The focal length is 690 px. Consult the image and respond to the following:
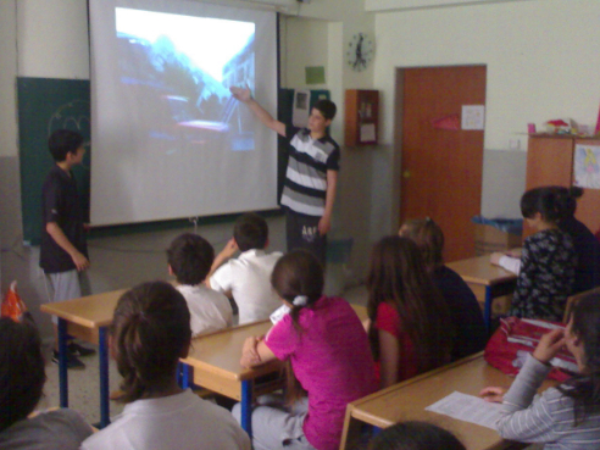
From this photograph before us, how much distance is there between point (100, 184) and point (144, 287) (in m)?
3.17

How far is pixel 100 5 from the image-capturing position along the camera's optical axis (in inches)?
175

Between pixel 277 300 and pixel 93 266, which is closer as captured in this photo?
pixel 277 300

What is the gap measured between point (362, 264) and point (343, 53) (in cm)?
204

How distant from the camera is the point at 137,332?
1.54 meters

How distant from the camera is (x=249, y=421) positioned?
8.15 ft

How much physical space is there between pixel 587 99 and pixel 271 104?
2464 mm

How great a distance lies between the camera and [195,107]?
5.14m

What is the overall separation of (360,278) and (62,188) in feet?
11.1

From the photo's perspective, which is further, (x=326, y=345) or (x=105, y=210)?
(x=105, y=210)

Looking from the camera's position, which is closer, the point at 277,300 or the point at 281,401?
the point at 281,401

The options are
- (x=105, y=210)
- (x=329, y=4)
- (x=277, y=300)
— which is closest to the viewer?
(x=277, y=300)

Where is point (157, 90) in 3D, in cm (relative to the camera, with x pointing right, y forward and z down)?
(-102, 487, -96)

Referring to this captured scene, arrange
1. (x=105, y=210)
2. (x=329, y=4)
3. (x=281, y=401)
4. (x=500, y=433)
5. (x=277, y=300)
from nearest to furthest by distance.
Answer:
(x=500, y=433) → (x=281, y=401) → (x=277, y=300) → (x=105, y=210) → (x=329, y=4)

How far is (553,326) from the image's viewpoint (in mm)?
2542

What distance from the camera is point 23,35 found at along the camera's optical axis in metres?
4.20

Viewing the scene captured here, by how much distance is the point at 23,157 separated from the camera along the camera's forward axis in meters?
4.25

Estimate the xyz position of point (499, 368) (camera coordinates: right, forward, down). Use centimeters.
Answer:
(71, 252, 52)

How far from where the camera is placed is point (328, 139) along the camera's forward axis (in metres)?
5.11

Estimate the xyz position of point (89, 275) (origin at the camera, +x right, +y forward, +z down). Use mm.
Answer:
(-1467, 4739, 349)

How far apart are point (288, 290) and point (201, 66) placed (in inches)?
128

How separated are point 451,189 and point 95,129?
11.0 ft

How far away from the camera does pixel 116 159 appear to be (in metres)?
4.69
